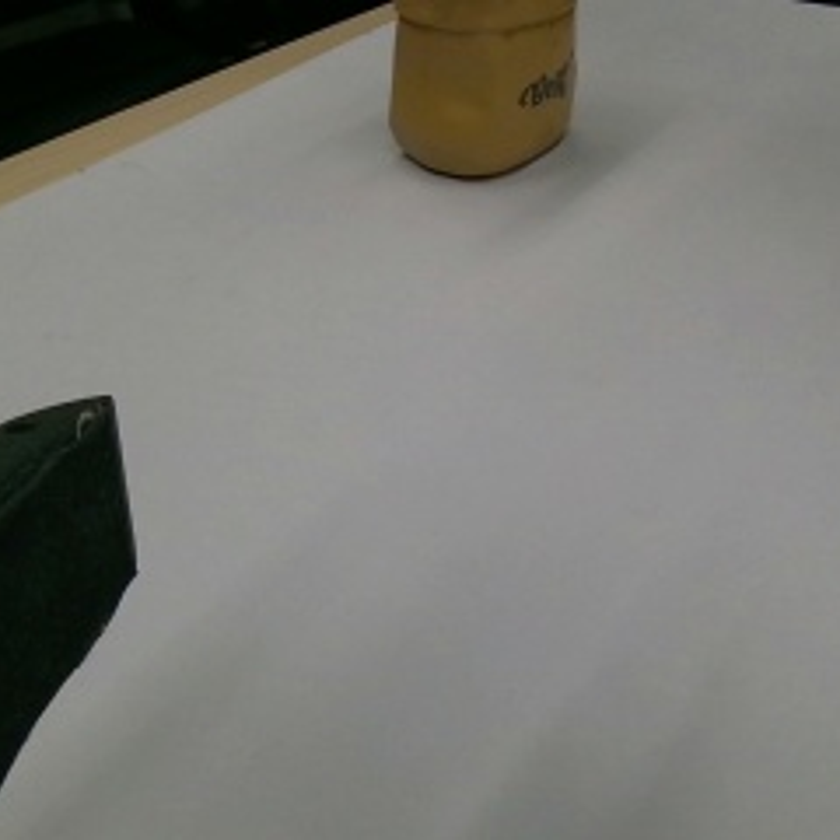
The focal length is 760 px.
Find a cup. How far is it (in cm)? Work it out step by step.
Pixel: (484, 89)
Opposite edges: (393, 89), (572, 89)
Span in the image = 572 - 393 = 179 px
Physical span ≈ 7.5 cm
Distance = focal length × physical span / span in the image = 760 × 7.5 / 179 = 31.8 cm
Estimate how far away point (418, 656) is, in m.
0.168
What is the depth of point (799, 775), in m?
0.146
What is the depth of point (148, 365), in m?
0.248
